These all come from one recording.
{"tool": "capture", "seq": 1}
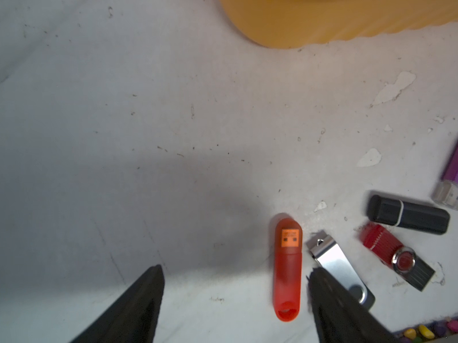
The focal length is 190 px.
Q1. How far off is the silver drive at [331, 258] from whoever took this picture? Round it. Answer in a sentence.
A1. That's 0.13 m.

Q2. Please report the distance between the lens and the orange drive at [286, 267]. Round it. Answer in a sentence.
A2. I'd say 0.12 m.

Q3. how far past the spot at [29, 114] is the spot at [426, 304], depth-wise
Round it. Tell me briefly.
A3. Approximately 0.02 m.

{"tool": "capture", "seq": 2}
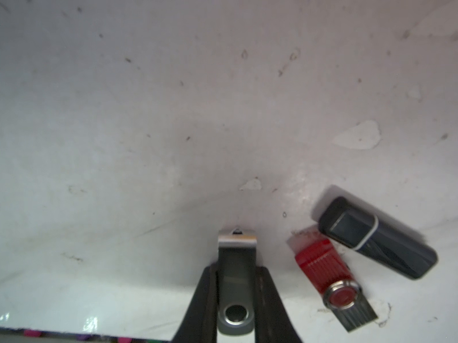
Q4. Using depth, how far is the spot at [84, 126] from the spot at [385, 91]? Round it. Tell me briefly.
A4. roughly 0.11 m

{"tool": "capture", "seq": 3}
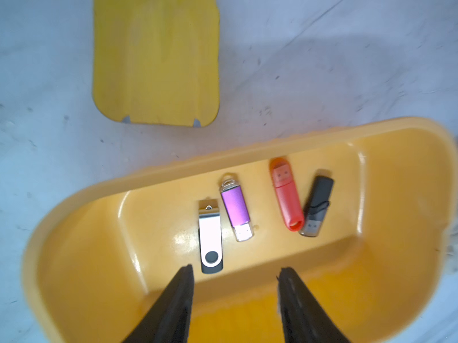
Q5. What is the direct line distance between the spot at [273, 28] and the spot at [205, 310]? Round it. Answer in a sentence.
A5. That's roughly 0.23 m.

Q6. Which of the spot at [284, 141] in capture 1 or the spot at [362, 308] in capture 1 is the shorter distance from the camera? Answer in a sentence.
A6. The spot at [362, 308] in capture 1 sits closer.

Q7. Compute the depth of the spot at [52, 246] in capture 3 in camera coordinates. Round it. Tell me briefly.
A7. Approximately 0.10 m.

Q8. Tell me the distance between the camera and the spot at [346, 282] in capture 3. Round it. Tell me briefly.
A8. Somewhere near 0.19 m.

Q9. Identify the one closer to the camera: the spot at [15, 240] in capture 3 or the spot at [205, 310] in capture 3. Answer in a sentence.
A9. It's the spot at [15, 240] in capture 3.

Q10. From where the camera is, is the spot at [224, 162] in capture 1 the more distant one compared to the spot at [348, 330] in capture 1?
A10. Yes.

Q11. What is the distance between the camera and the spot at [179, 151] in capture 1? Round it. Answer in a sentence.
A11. It's about 0.12 m away.

